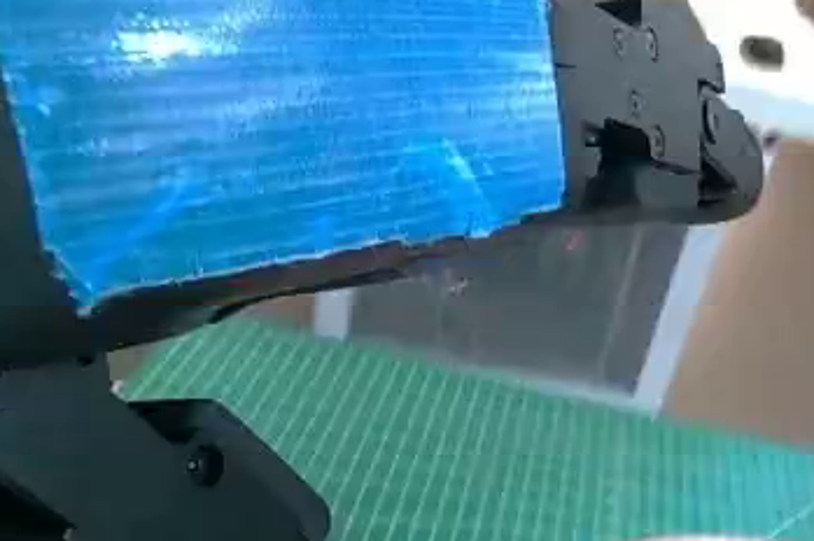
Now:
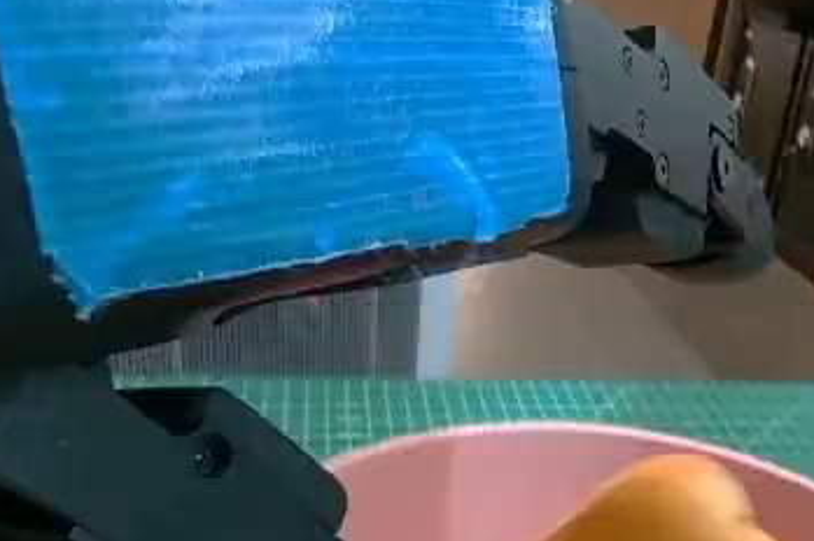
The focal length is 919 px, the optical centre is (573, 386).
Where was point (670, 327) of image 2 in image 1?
out of view
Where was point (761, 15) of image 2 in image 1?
out of view
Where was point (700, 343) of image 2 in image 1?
out of view
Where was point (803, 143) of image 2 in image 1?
out of view
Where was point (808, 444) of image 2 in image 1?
out of view
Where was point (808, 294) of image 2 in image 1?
out of view
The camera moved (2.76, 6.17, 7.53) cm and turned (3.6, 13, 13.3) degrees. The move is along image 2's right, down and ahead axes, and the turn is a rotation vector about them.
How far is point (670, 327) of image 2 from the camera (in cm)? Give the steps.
Same point in image 1: out of view, so can't triangulate
Estimated depth ≈ 224.0 cm
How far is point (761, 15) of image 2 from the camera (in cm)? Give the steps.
Same point in image 1: out of view, so can't triangulate
Estimated depth ≈ 303.0 cm
